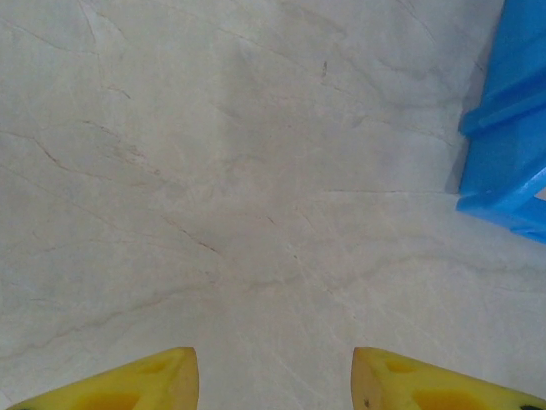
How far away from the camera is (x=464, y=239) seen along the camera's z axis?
273 mm

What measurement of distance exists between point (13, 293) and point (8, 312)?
0.011 meters

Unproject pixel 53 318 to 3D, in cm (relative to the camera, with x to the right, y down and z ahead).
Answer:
(-12.8, 6.6, 22.4)

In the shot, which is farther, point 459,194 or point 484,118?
point 459,194

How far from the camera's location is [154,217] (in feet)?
0.785

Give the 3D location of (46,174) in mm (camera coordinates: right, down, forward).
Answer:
(-134, -18, 231)

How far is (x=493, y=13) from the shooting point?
29.3 centimetres

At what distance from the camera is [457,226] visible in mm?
273

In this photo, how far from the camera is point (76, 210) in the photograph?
0.232 m

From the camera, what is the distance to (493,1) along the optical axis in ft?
0.964

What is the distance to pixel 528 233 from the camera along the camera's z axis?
0.821 ft

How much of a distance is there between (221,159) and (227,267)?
0.223 ft

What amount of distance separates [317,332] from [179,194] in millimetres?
124

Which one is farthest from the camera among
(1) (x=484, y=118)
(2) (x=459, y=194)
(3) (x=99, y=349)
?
(2) (x=459, y=194)

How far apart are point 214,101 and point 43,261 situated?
14.1 cm

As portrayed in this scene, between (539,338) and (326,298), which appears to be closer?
(326,298)

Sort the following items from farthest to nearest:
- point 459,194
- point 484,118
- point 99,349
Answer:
point 459,194, point 484,118, point 99,349

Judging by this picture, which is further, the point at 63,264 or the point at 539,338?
the point at 539,338

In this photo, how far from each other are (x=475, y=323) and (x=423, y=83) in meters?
0.172

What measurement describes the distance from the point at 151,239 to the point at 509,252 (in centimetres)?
24.7

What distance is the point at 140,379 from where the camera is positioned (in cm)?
7.2

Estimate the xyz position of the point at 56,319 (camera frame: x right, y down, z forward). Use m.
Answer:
(-0.126, 0.067, 0.224)

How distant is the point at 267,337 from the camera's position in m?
0.244
